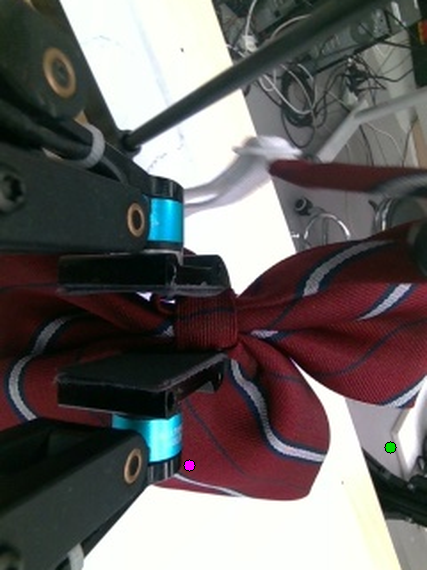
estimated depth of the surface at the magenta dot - 11 centimeters
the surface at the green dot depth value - 185 centimeters
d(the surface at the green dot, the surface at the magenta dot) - 207 centimeters
